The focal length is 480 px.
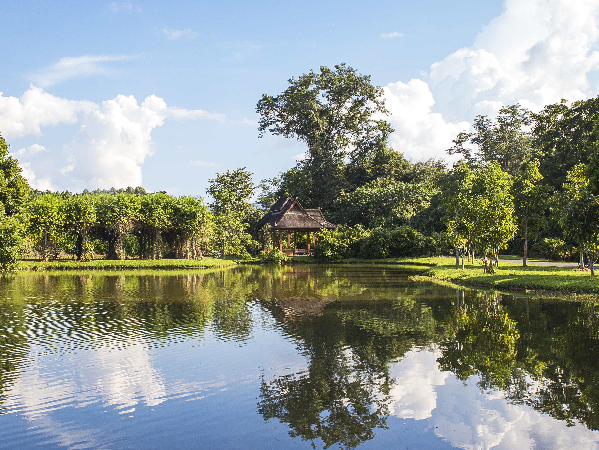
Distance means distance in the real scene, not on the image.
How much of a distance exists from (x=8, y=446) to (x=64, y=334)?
19.1 feet

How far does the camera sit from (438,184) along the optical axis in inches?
1742

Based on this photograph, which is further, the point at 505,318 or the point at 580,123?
the point at 580,123

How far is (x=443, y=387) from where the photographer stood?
7239 mm

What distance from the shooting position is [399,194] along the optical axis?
164ft

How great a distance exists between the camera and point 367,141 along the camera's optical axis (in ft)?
199

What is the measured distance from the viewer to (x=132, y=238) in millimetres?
46979

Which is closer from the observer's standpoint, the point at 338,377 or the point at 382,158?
the point at 338,377

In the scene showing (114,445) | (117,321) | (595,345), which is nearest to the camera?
(114,445)

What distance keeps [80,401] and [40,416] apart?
0.57 metres

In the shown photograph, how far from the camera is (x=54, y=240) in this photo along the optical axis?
3728 centimetres

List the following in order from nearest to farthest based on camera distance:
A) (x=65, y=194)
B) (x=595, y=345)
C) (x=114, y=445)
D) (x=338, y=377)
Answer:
(x=114, y=445) < (x=338, y=377) < (x=595, y=345) < (x=65, y=194)

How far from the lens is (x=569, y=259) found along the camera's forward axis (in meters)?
31.7

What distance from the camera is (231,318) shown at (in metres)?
13.2

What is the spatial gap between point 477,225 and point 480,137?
43.1 m

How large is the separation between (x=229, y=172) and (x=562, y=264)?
3706 centimetres

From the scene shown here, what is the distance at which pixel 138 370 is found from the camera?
26.2ft

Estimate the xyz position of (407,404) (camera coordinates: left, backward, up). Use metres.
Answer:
(-1.43, -6.57, -2.40)

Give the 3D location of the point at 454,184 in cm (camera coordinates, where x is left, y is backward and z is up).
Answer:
(-1233, -3928, 322)

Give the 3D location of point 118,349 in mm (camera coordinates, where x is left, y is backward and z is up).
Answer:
(3487, -9233, -2400)

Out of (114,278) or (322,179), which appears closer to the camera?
(114,278)

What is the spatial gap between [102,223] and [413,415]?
1447 inches

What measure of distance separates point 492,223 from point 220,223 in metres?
26.1
